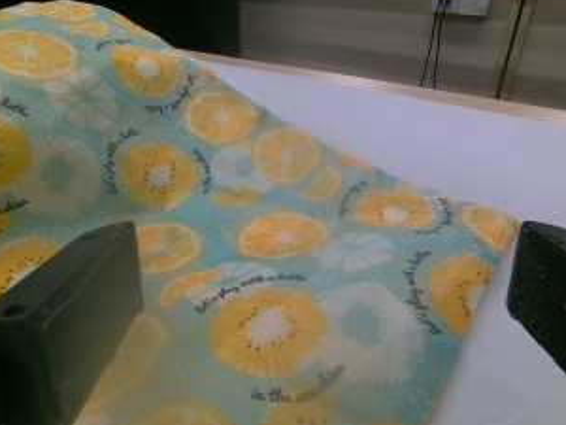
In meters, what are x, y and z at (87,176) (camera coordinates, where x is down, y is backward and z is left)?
(-0.021, -0.236, 0.112)

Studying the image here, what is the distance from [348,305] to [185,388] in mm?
75

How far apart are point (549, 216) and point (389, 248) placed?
0.104 m

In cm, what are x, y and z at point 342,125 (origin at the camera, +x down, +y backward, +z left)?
(-7.7, -36.4, -5.3)

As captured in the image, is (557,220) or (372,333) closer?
(372,333)

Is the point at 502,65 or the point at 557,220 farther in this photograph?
the point at 502,65

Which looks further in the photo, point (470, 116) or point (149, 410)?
point (470, 116)

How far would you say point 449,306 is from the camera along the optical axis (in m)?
0.173

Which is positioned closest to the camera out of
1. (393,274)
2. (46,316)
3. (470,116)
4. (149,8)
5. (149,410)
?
(46,316)

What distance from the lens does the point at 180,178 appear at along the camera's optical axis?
267mm

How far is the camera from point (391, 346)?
6.25 inches

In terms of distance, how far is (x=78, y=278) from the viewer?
0.231 feet

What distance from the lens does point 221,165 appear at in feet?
0.899

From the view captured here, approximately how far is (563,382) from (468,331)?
0.034 meters

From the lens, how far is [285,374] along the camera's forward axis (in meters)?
0.145

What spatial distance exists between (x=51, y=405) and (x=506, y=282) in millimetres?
188

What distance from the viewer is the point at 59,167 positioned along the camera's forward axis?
0.746 ft

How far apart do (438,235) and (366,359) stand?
97 mm

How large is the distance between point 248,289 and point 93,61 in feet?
0.599

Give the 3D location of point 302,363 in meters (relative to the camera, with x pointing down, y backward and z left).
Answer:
(0.055, -0.150, -0.007)

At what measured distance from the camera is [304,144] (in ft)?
0.941

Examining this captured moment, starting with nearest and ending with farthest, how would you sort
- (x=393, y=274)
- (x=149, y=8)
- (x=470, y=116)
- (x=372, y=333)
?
(x=372, y=333) < (x=393, y=274) < (x=470, y=116) < (x=149, y=8)

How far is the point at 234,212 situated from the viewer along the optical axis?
25.0cm
